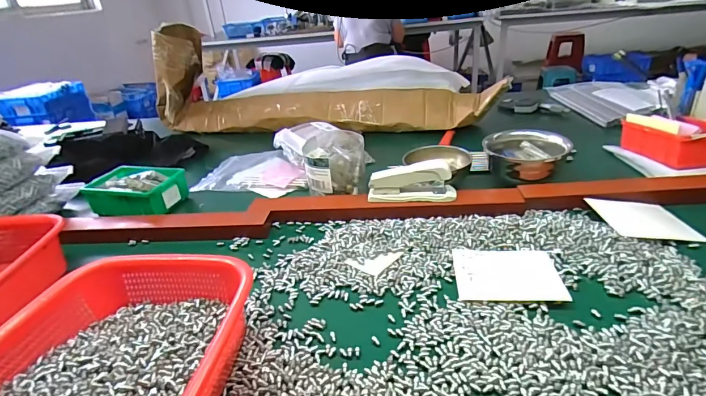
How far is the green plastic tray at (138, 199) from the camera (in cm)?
69.8
